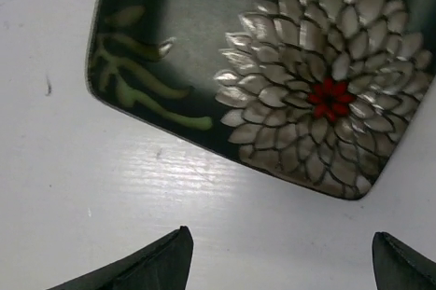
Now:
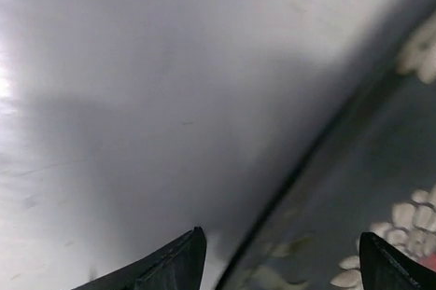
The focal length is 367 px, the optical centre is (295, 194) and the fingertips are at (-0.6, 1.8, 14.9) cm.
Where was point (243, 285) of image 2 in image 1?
[118, 72]
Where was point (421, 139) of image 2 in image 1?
out of view
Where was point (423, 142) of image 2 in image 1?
out of view
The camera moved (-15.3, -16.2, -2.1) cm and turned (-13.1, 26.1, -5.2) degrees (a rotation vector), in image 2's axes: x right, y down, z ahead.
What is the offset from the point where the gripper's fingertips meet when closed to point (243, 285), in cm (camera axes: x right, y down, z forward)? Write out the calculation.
Match in image 1: (118, 72)
Lens distortion: small
With the camera's turn undone = (118, 72) rotated by (13.1, -26.1, 5.2) degrees = (-208, -165)
Parallax in x = -208 - 243 = -451 px
Pixels from centre = -208 - 295 = -503 px
Depth = (focal length × move right - pixels from centre × move ahead) / parallax = (367 × (-15.3) - (-503) × (-2.1)) / (-451) = (-5615.1 - 1056.3) / (-451) = -6671.4 / (-451) = 14.8 cm
Right of the camera = (x - centre x) × depth / focal length = (243 - 295) × 14.8 / 367 = -2.1 cm
Down from the camera = (y - centre y) × depth / focal length = (285 - 194) × 14.8 / 367 = 3.7 cm
Offset = (right, down, depth) - fingertips = (-2.1, 3.7, 14.8) - (-0.6, 1.8, 14.9) = (-1.5, 1.9, -0.1) cm
Would the fingertips close on that exact spot? maybe
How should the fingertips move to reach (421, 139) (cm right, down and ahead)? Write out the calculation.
Match in image 1: out of view, so can't triangulate
Estimated depth ≈ 15.6 cm
Right of the camera = (x - centre x) × depth / focal length = (421 - 295) × 15.6 / 367 = 5.4 cm
Down from the camera = (y - centre y) × depth / focal length = (139 - 194) × 15.6 / 367 = -2.3 cm
Offset = (right, down, depth) - fingertips = (5.4, -2.3, 15.6) - (-0.6, 1.8, 14.9) = (6.0, -4.1, 0.7) cm
Would the fingertips close on that exact spot? no
